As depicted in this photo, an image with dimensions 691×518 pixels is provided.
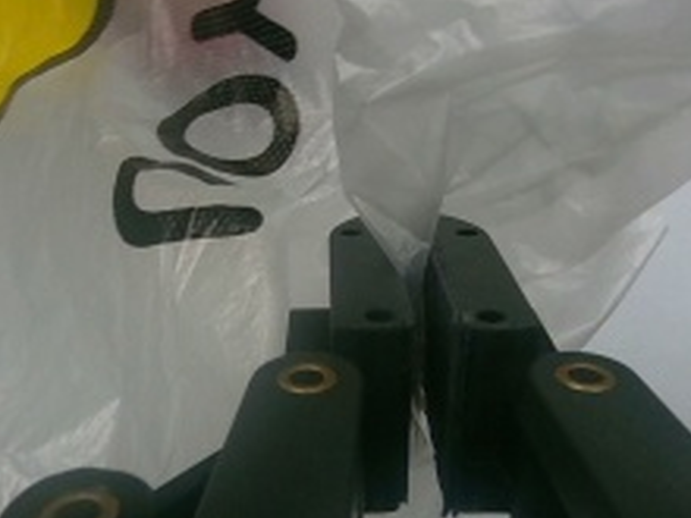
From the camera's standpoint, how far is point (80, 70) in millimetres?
243

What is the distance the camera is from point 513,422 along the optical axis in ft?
0.264

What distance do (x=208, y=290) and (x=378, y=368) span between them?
0.146 metres

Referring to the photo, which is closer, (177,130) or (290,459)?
(290,459)

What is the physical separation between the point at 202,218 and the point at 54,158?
56 mm

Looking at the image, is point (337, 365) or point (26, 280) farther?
point (26, 280)

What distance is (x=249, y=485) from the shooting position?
6.1 centimetres

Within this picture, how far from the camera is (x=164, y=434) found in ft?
0.694

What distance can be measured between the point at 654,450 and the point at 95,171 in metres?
0.212

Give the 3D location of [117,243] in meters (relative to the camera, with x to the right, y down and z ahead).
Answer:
(-0.076, -0.005, 0.230)

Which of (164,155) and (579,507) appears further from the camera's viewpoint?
(164,155)

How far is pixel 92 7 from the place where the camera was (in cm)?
24.5

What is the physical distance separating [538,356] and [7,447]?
7.49 inches

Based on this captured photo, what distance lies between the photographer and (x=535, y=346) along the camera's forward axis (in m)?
0.083

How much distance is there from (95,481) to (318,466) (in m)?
0.021

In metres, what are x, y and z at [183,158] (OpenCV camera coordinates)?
(-0.055, -0.034, 0.237)

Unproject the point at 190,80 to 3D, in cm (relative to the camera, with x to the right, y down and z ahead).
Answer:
(-5.4, -6.2, 24.1)

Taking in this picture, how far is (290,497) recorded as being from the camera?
59 millimetres

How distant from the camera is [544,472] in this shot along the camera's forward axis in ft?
0.225

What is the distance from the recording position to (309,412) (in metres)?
0.072
